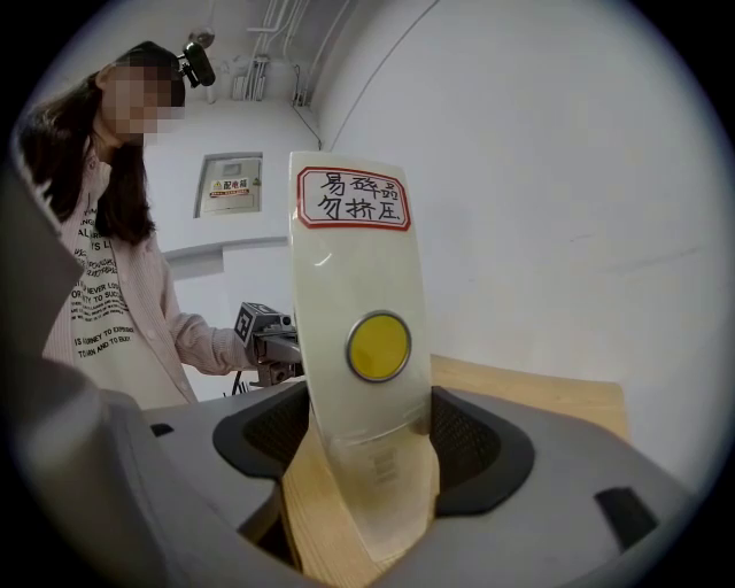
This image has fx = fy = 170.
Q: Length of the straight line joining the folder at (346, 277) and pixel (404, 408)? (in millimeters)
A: 81mm
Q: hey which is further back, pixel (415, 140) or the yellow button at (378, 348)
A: Pixel (415, 140)
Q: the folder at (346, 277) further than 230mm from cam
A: Nope
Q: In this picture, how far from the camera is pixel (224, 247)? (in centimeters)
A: 92.9cm
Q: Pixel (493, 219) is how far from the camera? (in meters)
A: 0.366m
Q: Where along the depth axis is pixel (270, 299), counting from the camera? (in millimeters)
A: 1066mm
